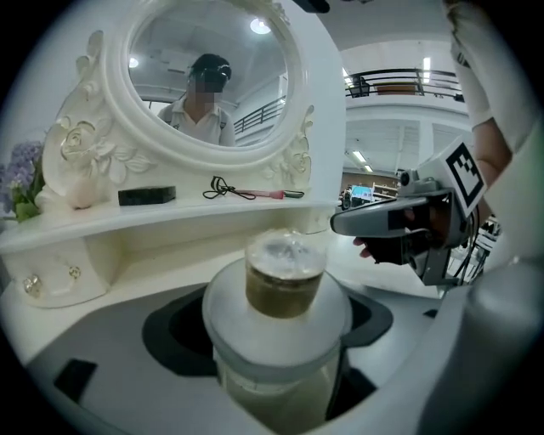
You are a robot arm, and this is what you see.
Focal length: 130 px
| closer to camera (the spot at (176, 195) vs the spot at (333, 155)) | The spot at (176, 195) |
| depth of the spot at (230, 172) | 24.7 centimetres |
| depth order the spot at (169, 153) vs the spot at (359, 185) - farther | The spot at (359, 185) |
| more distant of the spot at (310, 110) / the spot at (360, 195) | The spot at (360, 195) |
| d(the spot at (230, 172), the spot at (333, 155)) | 60.1 centimetres |
